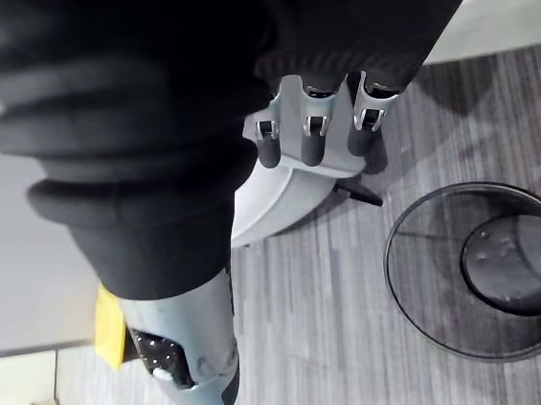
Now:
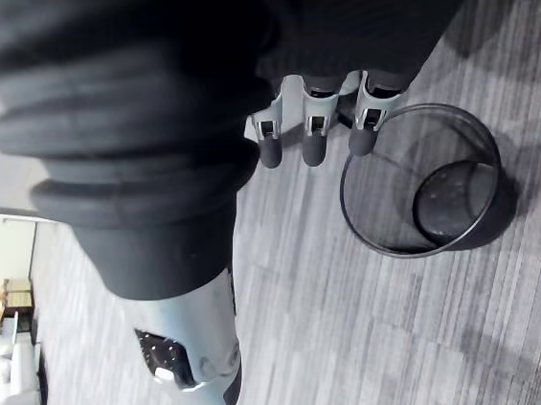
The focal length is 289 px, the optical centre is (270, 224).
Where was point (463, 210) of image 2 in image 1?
[522, 267]
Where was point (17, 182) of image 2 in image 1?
[35, 314]
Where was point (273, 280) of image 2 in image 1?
[320, 374]
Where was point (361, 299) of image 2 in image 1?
[434, 388]
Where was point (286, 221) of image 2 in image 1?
[319, 304]
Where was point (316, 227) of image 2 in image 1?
[355, 307]
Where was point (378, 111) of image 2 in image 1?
on the gripper
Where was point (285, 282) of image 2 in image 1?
[336, 376]
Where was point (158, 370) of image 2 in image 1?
on the gripper
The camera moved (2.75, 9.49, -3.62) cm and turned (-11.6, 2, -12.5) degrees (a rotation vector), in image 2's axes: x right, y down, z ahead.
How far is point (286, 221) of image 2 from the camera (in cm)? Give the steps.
Same point in image 1: (319, 304)
Lens distortion: small
Corrected for the turn = (319, 304) rotated by (11.6, -2, 12.5) degrees = (296, 251)
Shift in y = 251 − 221 = 30 px
Pixels from centre = 251 − 224 = 27 px
Depth = (focal length × move down − pixels from centre × move ahead) / shift = (289 × 9.49 − 27 × (-3.62)) / 30 = (2742.61 − (-97.74)) / 30 = 2840.35 / 30 = 94.7 cm
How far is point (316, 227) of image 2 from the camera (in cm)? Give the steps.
Same point in image 1: (355, 307)
Lens distortion: small
Corrected for the turn = (355, 307) rotated by (11.6, -2, 12.5) degrees = (328, 261)
Shift in y = 261 − 227 = 34 px
Pixels from centre = 261 − 224 = 37 px
Depth = (focal length × move down − pixels from centre × move ahead) / shift = (289 × 9.49 − 37 × (-3.62)) / 34 = (2742.61 − (-133.94)) / 34 = 2876.55 / 34 = 84.6 cm
